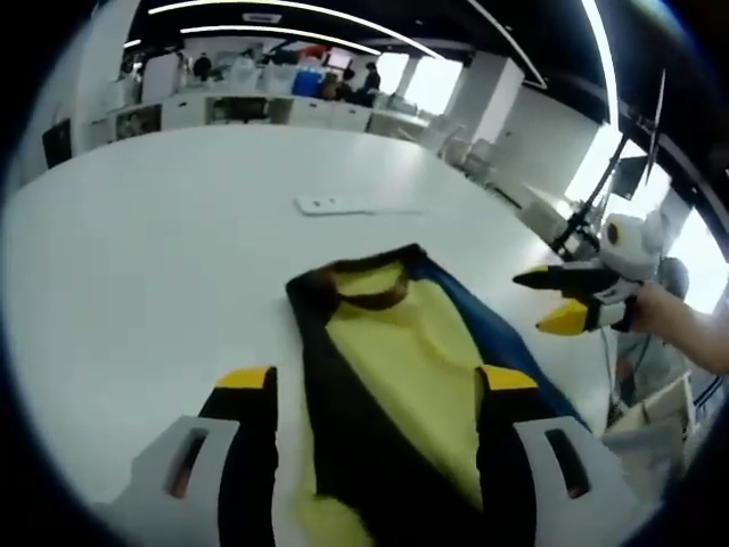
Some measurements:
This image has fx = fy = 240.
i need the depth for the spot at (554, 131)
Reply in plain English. Seen from the camera, the spot at (554, 131) lies at a depth of 10.3 feet.
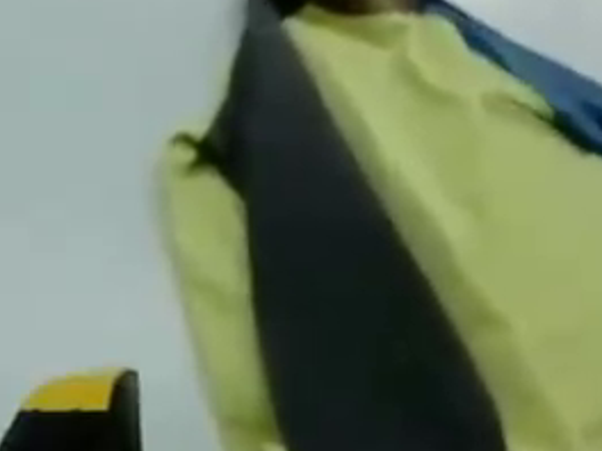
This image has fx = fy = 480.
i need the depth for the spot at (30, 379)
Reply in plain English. Seen from the camera, the spot at (30, 379) lies at a depth of 0.6 feet.
